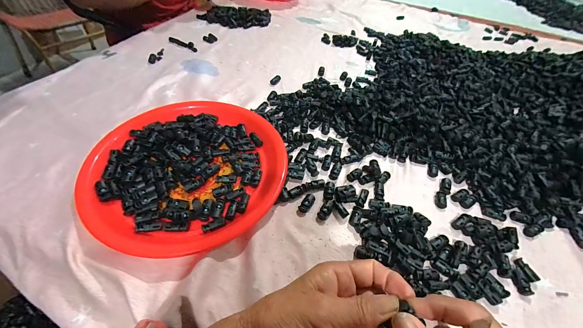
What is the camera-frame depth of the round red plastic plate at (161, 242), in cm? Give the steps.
Opposite edges: (75, 181), (285, 179)
True size parallel to the image plane ≈ 29.8 cm
Size in pixels = √((285 - 75)² + (181 - 179)²) = 210 px
Focal length ≈ 250 px
Distance = focal length · true size / size in pixels = 250 · 29.8 / 210 = 35.5 cm
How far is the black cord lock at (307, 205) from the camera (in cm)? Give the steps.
Opposite edges: (313, 194), (300, 213)
True size parallel to the image plane ≈ 3.0 cm
Size in pixels = √((313 - 300)² + (213 - 194)²) = 23 px
Distance = focal length · true size / size in pixels = 250 · 3.0 / 23 = 32.6 cm
